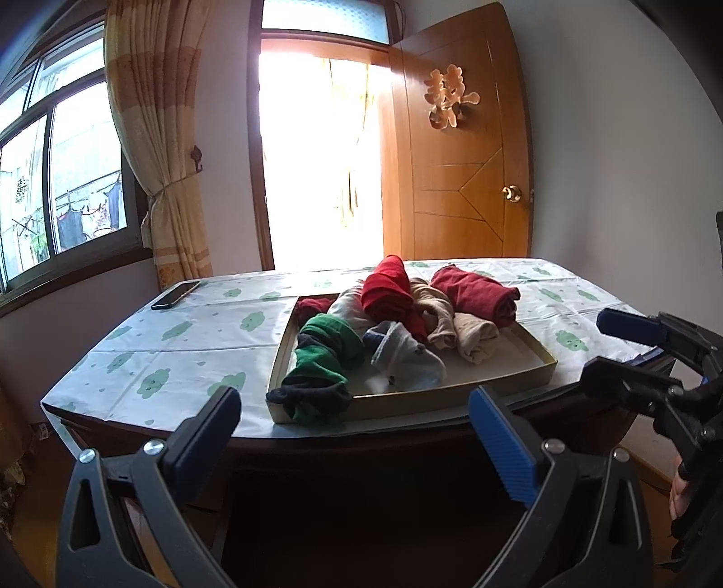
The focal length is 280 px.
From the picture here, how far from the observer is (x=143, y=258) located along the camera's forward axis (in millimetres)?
883

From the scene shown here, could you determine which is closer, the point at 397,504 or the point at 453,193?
the point at 397,504

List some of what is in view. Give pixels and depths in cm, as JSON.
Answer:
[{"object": "grey-white roll", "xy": [402, 353], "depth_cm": 25.1}, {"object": "dark red roll", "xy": [475, 294], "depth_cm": 32.2}, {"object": "dark phone", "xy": [175, 295], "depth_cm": 57.9}, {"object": "open wooden door", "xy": [461, 158], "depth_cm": 98.5}, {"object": "bright red roll", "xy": [389, 290], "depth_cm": 30.9}, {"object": "shallow tan tray", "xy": [407, 400], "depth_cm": 22.7}]

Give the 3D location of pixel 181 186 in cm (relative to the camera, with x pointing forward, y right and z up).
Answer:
(87.5, -69.2, 49.4)

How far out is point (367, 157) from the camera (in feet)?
8.541

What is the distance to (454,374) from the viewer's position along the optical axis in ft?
0.920

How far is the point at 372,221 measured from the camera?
2.876m

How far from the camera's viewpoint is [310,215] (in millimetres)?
2728

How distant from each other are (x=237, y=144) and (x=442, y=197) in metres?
0.953

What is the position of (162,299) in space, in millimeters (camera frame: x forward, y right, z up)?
(564, -472, 25)

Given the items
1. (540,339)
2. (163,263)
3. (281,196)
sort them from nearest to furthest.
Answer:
(540,339) → (163,263) → (281,196)

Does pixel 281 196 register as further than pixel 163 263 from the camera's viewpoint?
Yes

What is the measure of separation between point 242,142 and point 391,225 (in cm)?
94.4

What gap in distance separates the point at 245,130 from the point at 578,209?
1352 mm

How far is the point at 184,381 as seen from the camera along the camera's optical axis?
28.7 centimetres

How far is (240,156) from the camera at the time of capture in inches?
39.30

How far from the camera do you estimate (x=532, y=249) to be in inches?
34.98

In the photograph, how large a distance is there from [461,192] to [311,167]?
76.99 inches
